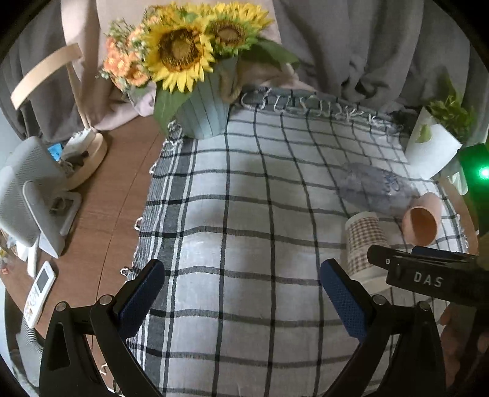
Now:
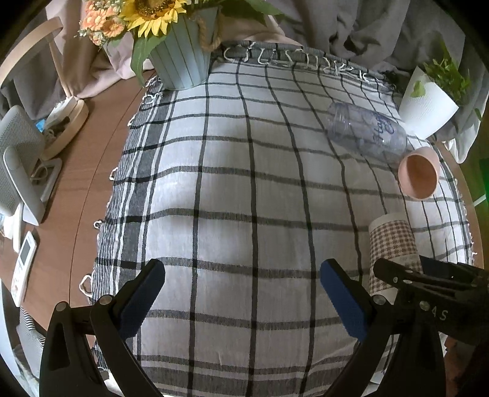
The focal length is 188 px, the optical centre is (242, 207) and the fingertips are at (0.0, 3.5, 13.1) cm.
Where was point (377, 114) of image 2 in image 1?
[385, 161]
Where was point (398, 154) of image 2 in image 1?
[402, 208]
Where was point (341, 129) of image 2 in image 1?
[352, 187]
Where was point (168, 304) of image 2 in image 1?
[195, 346]
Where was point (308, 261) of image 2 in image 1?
[318, 312]
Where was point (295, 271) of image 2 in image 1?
[307, 322]
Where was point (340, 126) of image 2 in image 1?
[351, 184]
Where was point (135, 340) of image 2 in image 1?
[162, 374]
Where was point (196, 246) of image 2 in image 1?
[222, 300]
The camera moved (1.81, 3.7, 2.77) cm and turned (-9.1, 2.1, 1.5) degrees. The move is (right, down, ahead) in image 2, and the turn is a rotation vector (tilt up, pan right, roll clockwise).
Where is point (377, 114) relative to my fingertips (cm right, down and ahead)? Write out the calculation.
In image 1: (385, 161)
Lens distortion: too large to triangulate
Depth ≈ 18.5 cm
Right of the camera ≈ 18.7 cm
Down from the camera ≈ -12.8 cm
From the fingertips = (right, down, depth) − fingertips = (18.7, -12.8, 18.5) − (0.0, 3.5, 13.1) = (18.7, -16.3, 5.4) cm
Between the fingers? no
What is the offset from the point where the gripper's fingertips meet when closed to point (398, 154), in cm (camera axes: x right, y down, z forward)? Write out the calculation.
In image 1: (402, 208)
Lens distortion: too large to triangulate
Depth ≈ 19.1 cm
Right of the camera ≈ 22.3 cm
Down from the camera ≈ -7.5 cm
From the fingertips = (right, down, depth) − fingertips = (22.3, -7.5, 19.1) − (0.0, 3.5, 13.1) = (22.3, -11.0, 6.0) cm
Between the fingers? no
